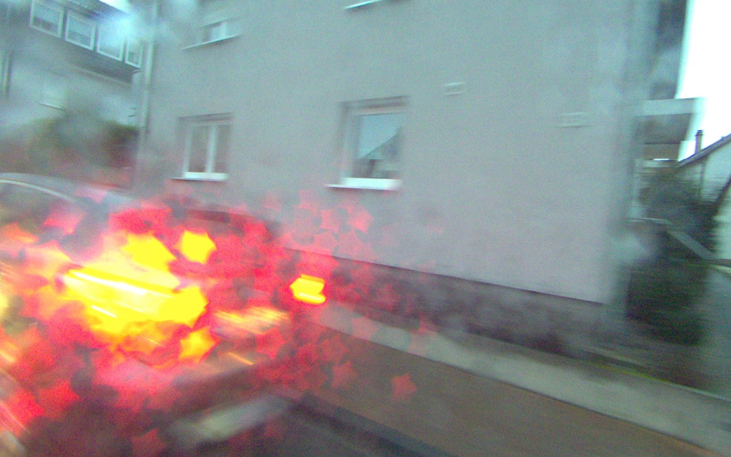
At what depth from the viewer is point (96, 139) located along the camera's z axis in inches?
368

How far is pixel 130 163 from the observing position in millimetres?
9914

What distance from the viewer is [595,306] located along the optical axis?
4.37m

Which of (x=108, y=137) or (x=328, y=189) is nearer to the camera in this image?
(x=328, y=189)

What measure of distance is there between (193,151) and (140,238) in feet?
26.1

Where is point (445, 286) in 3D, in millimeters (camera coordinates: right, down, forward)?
(936, 647, 4757)

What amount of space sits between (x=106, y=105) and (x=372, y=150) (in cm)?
1796

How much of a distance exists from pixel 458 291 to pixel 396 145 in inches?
94.2

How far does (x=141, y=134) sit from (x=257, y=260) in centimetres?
864

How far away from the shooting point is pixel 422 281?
5.32m

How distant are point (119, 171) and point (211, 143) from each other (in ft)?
8.85

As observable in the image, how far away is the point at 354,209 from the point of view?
6.33m

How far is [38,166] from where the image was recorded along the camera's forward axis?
33.4ft

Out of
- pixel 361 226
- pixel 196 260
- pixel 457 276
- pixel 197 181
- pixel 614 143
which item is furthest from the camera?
pixel 197 181

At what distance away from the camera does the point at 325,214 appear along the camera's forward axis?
663cm

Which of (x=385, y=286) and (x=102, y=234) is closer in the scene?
(x=102, y=234)

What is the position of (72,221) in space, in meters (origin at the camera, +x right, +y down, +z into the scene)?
(-1.49, -0.03, 2.16)

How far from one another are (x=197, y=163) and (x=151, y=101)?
1981 mm

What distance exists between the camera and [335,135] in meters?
6.61

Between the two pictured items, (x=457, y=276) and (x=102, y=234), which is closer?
(x=102, y=234)

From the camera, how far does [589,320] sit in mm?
4317

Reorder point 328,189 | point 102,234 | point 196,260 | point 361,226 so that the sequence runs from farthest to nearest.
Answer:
1. point 328,189
2. point 361,226
3. point 196,260
4. point 102,234

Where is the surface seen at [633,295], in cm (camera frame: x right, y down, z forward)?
(379, 91, 573)
